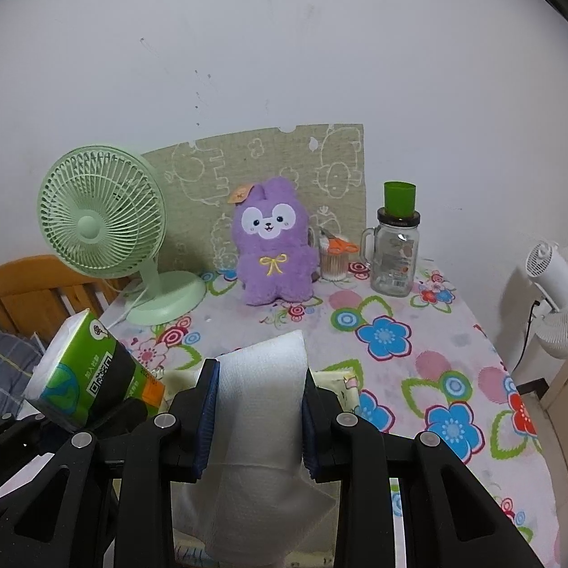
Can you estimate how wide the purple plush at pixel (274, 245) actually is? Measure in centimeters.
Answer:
That'd be about 12.2 centimeters.
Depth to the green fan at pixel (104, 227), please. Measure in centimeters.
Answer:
33.0 centimeters, roughly.
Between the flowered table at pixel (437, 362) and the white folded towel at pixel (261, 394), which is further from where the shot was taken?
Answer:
That's the flowered table.
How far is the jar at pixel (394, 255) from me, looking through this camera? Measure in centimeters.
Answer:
Roughly 39.2 centimeters from the viewpoint.
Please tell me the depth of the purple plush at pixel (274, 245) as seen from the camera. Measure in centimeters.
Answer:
That's 43.5 centimeters.
